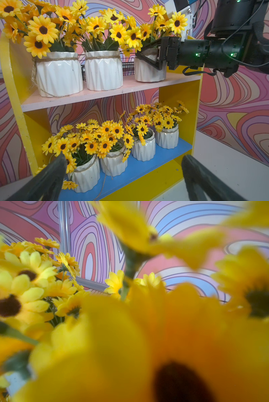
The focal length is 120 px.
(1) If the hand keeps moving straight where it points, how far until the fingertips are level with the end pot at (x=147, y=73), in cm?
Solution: 23.9 centimetres
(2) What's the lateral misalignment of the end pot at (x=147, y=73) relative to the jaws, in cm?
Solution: 6.4 centimetres to the right
